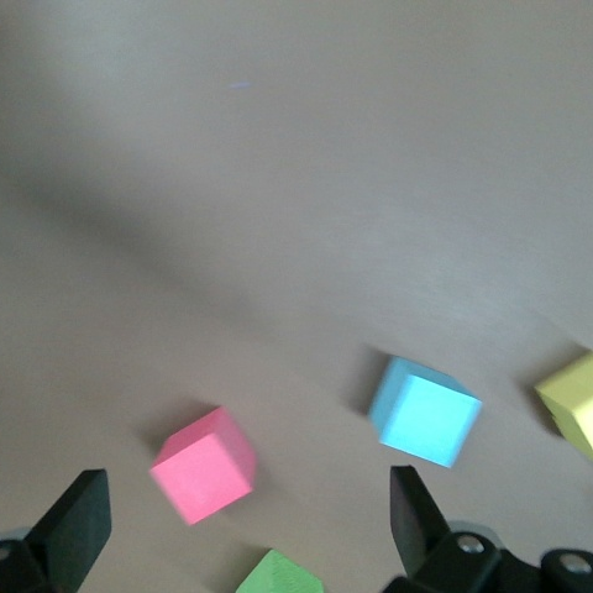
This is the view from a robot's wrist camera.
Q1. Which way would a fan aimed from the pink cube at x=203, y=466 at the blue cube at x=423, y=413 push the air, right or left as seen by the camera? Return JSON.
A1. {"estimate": "right"}

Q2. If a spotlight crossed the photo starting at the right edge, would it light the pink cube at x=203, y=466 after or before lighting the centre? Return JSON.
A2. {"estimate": "after"}

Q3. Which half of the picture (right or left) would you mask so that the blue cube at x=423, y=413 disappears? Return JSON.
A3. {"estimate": "right"}

